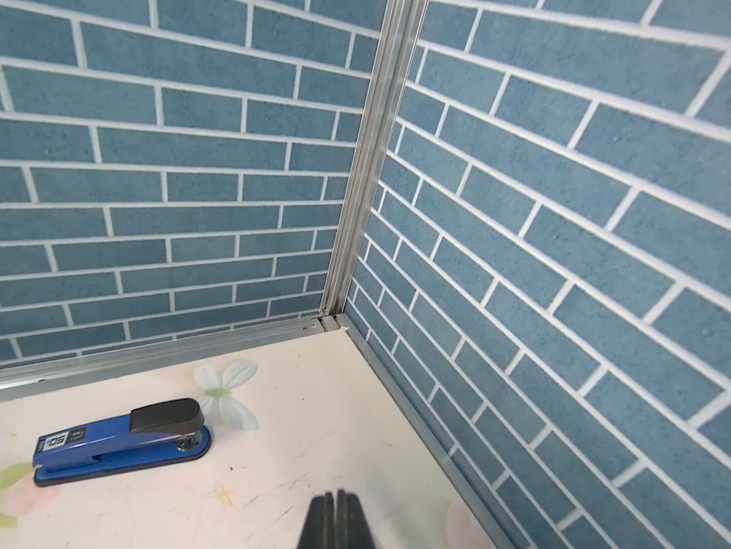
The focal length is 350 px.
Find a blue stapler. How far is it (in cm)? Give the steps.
Position in the image: (156, 436)
Edge pixels: (115, 417), (125, 472)
Size in the image = √((125 − 115)² + (472 − 417)²) = 56 px
Real size ≈ 5.5 cm
Depth = focal length × real size / size in the image = 350 × 5.5 / 56 = 34.4 cm
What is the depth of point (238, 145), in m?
0.43
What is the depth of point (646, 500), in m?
0.29
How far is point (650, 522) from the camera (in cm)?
29.2
